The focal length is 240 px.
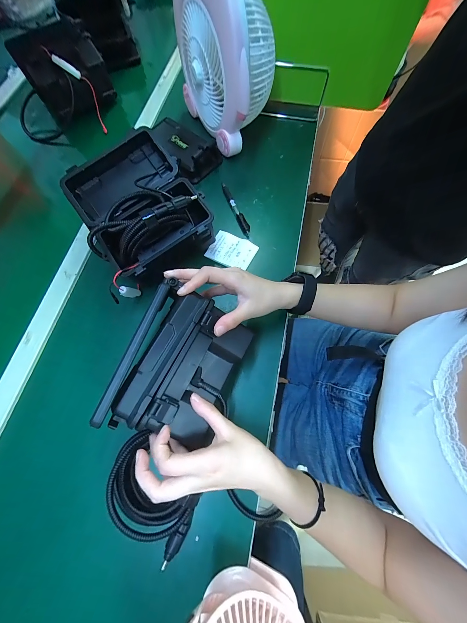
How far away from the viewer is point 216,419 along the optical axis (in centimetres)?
27.7

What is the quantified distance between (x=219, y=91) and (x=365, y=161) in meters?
0.312

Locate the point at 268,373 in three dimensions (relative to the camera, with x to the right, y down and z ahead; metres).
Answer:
(0.057, 0.099, 0.383)

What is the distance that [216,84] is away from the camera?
46.9cm

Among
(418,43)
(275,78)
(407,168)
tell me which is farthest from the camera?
(418,43)

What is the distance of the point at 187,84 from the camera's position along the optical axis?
21.53 inches

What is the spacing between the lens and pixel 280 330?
1.387 feet

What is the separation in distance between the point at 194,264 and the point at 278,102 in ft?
1.540

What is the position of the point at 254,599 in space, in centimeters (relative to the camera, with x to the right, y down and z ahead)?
(2.1, 29.9, 24.9)

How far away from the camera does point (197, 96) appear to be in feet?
1.706

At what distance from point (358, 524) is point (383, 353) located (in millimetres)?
269

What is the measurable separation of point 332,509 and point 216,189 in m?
0.579

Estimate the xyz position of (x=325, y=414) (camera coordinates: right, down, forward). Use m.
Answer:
(0.180, 0.202, 0.469)

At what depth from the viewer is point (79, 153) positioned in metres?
0.679

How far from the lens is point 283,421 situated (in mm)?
511

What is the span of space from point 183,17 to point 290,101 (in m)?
0.273

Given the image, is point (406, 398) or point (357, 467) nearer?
point (406, 398)

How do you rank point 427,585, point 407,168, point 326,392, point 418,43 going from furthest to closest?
point 418,43
point 326,392
point 407,168
point 427,585

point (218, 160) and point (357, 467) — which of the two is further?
point (218, 160)

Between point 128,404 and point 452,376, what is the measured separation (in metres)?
0.318

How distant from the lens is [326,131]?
2.899ft

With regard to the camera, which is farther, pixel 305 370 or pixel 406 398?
pixel 305 370

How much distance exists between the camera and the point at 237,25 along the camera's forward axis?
0.363 m
